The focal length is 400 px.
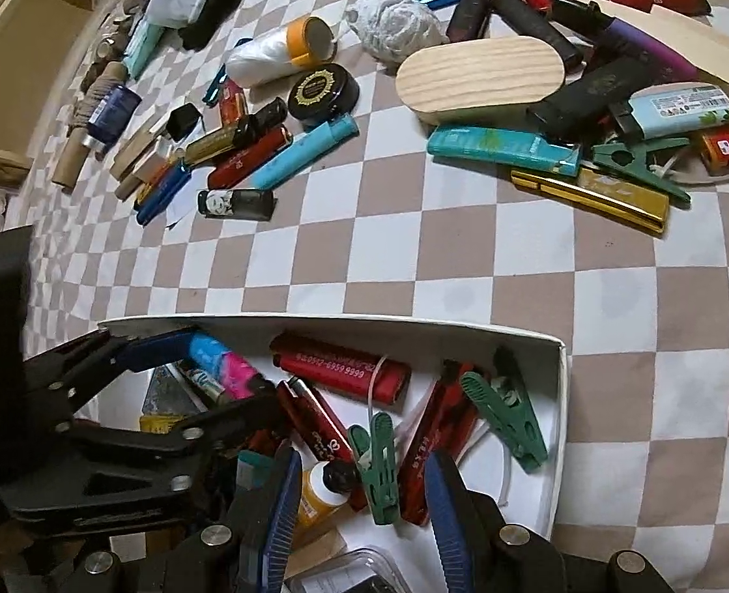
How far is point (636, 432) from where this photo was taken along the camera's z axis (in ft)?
0.441

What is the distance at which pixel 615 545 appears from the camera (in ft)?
0.411

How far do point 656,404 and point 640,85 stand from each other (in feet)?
0.516

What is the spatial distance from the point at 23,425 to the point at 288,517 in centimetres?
10.6

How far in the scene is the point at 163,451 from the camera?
0.429ft

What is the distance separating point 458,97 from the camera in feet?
0.619

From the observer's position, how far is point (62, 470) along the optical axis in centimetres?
10.8

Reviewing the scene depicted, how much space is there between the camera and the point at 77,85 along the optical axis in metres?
0.586

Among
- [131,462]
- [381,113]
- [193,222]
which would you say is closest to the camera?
[131,462]

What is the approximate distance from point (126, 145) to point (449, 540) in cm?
48.4

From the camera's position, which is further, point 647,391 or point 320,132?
point 320,132

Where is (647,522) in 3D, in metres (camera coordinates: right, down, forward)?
(0.123, 0.091, 0.120)

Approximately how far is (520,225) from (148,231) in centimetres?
32.3

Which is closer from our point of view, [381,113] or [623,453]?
[623,453]

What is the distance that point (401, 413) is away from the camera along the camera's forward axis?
0.618 ft

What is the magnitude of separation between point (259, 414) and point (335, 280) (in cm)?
8.8

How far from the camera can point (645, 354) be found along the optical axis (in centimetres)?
14.0

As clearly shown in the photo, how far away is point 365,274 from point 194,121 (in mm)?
265

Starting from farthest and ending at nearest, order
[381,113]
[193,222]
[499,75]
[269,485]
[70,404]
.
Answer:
[193,222], [381,113], [499,75], [70,404], [269,485]

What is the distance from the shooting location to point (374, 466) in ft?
0.554

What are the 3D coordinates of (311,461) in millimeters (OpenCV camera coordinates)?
(-29, 90, 206)

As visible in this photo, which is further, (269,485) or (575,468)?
(575,468)

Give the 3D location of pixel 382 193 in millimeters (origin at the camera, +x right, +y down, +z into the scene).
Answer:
(10, -59, 224)
